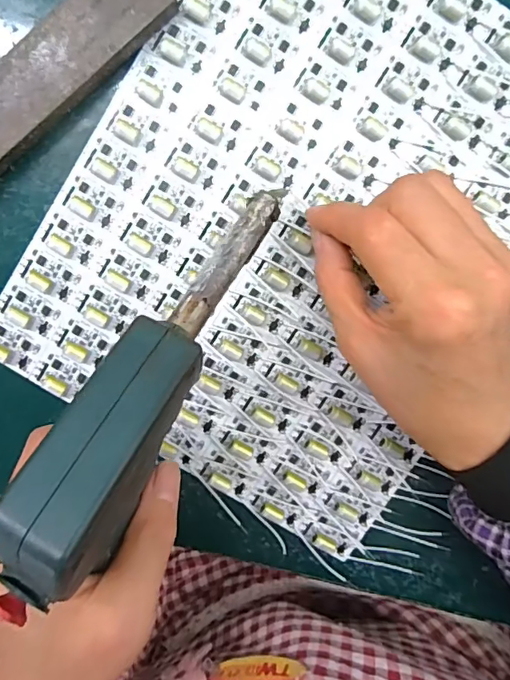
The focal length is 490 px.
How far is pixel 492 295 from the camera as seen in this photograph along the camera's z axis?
18.8 cm

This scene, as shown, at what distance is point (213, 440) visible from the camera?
28.3 centimetres

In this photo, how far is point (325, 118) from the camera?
246mm

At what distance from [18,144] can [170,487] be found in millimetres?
175

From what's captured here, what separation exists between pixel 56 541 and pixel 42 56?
20.7cm

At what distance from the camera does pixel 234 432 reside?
0.282 meters

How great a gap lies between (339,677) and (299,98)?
0.866 ft

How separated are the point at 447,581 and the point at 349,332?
18.3 cm

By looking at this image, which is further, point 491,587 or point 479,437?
point 491,587

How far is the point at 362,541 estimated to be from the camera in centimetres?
30.4

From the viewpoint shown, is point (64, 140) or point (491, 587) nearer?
point (64, 140)

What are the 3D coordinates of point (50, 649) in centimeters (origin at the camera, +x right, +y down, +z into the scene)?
(-7.5, 11.1, 18.5)

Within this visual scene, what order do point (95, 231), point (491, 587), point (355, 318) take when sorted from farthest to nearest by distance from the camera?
point (491, 587), point (95, 231), point (355, 318)

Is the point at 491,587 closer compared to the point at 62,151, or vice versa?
the point at 62,151

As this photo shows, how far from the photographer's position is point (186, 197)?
0.812 feet

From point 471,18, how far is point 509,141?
63mm

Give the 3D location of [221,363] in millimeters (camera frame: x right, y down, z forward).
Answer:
(-20, 11, 272)

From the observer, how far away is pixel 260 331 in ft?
0.883

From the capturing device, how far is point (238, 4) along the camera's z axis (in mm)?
228

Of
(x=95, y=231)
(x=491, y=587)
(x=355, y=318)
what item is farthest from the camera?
(x=491, y=587)

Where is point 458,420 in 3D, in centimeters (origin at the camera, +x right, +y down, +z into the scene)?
(8.4, 3.2, 22.1)

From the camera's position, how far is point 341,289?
0.229 metres

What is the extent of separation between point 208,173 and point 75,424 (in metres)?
0.151
